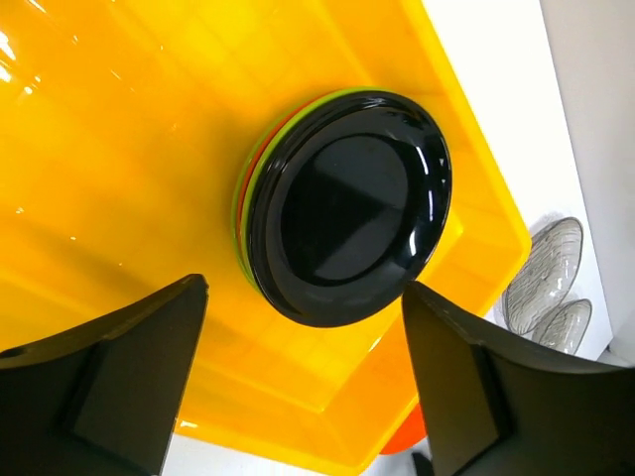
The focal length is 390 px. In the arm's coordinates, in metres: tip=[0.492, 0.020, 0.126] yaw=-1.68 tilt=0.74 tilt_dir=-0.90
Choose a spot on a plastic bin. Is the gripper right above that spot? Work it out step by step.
Plastic bin: pixel (137, 103)
Spot straight below the gripper: (236, 233)
Gap right in the picture ≈ -0.033 m
Gap up in the picture ≈ 0.063 m
Picture right, in the arm's axes = (cos(yaw), sin(yaw)) = (cos(-1.68), sin(-1.68)) = (-0.109, -0.994)
Picture up, in the arm's axes = (-sin(yaw), cos(yaw)) = (0.994, -0.109)
Move = gap right * picture right + gap up * picture up = -0.033 * (-0.109, -0.994) + 0.063 * (0.994, -0.109) = (0.066, 0.026) m
Target = tip + move = (0.492, 0.020) + (0.066, 0.026) = (0.558, 0.046) m
Distance to move = sqrt(0.066^2 + 0.026^2) = 0.071 m
Lined up (within 0.02 m)? 0.071 >= 0.02, so no
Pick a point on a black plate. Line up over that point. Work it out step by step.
Black plate: pixel (351, 198)
Spot straight below the gripper: (236, 233)
Gap right in the picture ≈ 0.068 m
Gap up in the picture ≈ 0.010 m
Picture right, in the arm's axes = (cos(yaw), sin(yaw)) = (cos(-1.68), sin(-1.68)) = (-0.109, -0.994)
Picture up, in the arm's axes = (-sin(yaw), cos(yaw)) = (0.994, -0.109)
Move = gap right * picture right + gap up * picture up = 0.068 * (-0.109, -0.994) + 0.010 * (0.994, -0.109) = (0.003, -0.069) m
Target = tip + move = (0.492, 0.020) + (0.003, -0.069) = (0.495, -0.049) m
Distance to move = sqrt(0.003^2 + (-0.069)^2) = 0.069 m
Lined up before moving (within 0.02 m)? 0.069 >= 0.02, so no
